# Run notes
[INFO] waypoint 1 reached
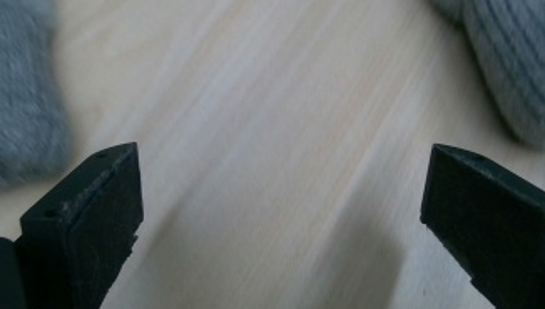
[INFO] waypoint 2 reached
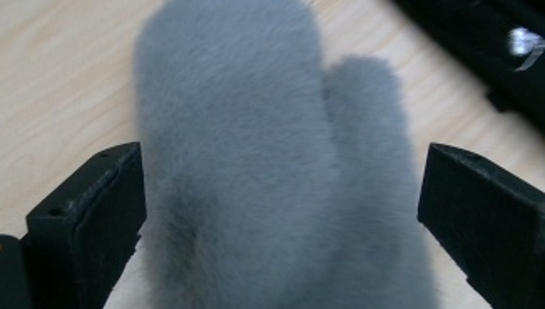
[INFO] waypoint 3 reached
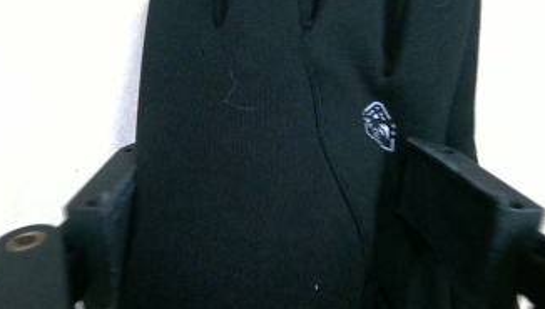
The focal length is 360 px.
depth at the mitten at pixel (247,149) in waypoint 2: 15 cm
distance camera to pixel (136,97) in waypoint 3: 11 cm
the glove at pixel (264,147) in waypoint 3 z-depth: 9 cm
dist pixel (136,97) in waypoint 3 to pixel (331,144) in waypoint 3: 7 cm
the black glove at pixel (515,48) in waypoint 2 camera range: 15 cm
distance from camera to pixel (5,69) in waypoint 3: 11 cm
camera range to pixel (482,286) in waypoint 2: 8 cm
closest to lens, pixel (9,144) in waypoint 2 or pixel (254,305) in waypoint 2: Pixel (254,305) in waypoint 2
